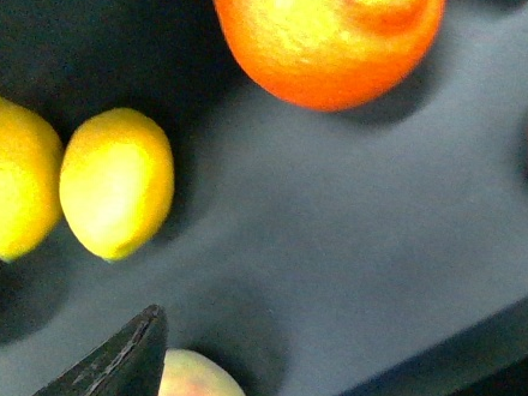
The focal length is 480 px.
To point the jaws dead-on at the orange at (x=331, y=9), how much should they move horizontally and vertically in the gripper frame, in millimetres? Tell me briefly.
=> Move 4 mm to the left and 51 mm up.
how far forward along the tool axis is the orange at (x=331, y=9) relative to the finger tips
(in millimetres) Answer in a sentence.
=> The orange at (x=331, y=9) lies ahead of the gripper tips, along the gripper axis, by 94 mm.
